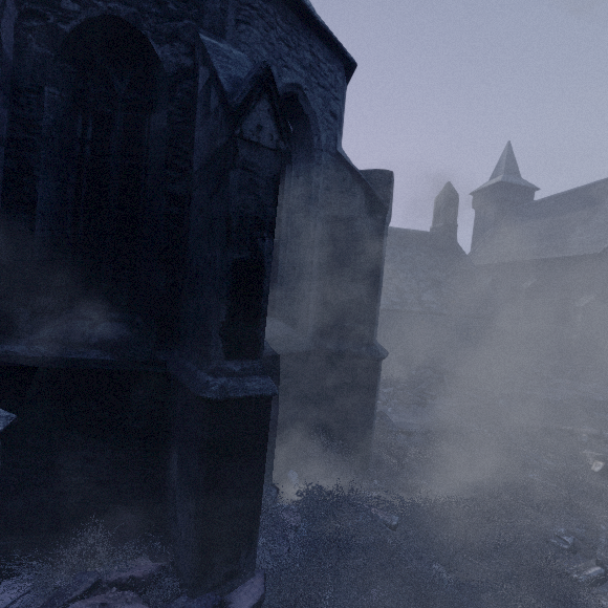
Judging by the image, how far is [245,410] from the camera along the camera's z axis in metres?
3.16

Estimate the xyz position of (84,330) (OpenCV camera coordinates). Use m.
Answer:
(-2.74, 0.33, 4.20)

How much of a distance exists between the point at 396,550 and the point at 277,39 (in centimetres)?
700

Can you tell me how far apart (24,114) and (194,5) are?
95.5 inches

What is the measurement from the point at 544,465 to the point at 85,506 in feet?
25.8

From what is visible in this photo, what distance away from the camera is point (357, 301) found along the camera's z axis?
5.91 meters

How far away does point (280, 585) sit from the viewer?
3400 mm

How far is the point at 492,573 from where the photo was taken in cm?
377

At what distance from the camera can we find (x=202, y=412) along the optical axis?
2.98 metres

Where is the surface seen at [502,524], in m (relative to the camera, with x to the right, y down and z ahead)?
(2.87, 3.18, 4.81)

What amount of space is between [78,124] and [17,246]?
5.51ft

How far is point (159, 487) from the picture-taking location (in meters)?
3.85

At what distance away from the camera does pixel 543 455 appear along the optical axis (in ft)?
24.4

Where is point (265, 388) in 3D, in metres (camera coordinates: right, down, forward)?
(-0.36, 0.81, 3.20)

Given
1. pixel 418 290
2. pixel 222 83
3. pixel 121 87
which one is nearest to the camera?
pixel 222 83

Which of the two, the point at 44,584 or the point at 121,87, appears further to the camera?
the point at 121,87

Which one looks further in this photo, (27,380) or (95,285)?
(95,285)

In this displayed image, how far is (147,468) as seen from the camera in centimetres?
381

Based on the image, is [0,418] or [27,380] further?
[27,380]

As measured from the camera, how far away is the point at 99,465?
371cm

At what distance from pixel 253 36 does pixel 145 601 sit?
6.46 metres

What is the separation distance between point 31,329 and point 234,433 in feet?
9.48

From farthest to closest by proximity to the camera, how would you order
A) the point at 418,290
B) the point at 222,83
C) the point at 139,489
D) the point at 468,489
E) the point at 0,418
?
the point at 418,290 → the point at 468,489 → the point at 139,489 → the point at 222,83 → the point at 0,418
